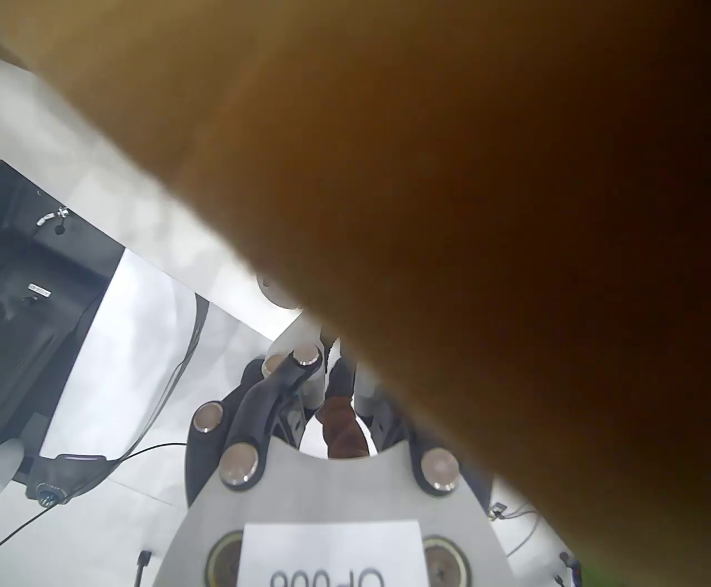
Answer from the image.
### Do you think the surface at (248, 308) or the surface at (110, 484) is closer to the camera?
Going with the surface at (248, 308).

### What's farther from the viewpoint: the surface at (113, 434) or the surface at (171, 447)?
The surface at (171, 447) is the more distant one.

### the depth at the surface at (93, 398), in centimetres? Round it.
It's 48 centimeters away.

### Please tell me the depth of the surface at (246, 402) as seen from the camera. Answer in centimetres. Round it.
It's roughly 7 centimeters from the lens.

